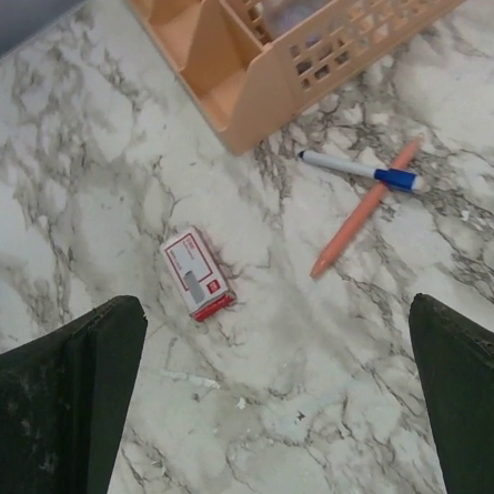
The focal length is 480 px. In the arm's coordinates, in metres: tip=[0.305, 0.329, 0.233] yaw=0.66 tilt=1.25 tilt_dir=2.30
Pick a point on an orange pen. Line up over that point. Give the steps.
Orange pen: at (369, 204)
Where the gripper would land: (347, 378)
Gap right in the image ≈ 0.024 m
Gap up in the image ≈ 0.131 m
Image right, in the arm's axes = (cos(yaw), sin(yaw)) = (cos(0.66), sin(0.66)) = (0.790, 0.613)
Image up, in the arm's axes = (-sin(yaw), cos(yaw)) = (-0.613, 0.790)
Move = gap right × image right + gap up × image up = 0.024 × (0.790, 0.613) + 0.131 × (-0.613, 0.790) = (-0.061, 0.118) m
Goal = tip + move = (0.305, 0.329) + (-0.061, 0.118) = (0.244, 0.447) m
Distance to move = √((-0.061)² + 0.118²) = 0.133 m
Already lined up (within 0.02 m)? 0.133 ≥ 0.02, so no
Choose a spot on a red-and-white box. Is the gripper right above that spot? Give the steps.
Red-and-white box: at (204, 290)
Where the gripper would land: (347, 378)
Gap right in the image ≈ -0.108 m
Gap up in the image ≈ 0.069 m
Image right, in the arm's axes = (cos(yaw), sin(yaw)) = (cos(0.66), sin(0.66)) = (0.790, 0.613)
Image up, in the arm's axes = (-sin(yaw), cos(yaw)) = (-0.613, 0.790)
Move = gap right × image right + gap up × image up = -0.108 × (0.790, 0.613) + 0.069 × (-0.613, 0.790) = (-0.128, -0.012) m
Goal = tip + move = (0.305, 0.329) + (-0.128, -0.012) = (0.177, 0.317) m
Distance to move = √((-0.128)² + (-0.012)²) = 0.129 m
Lined up (within 0.02 m)? 0.129 ≥ 0.02, so no
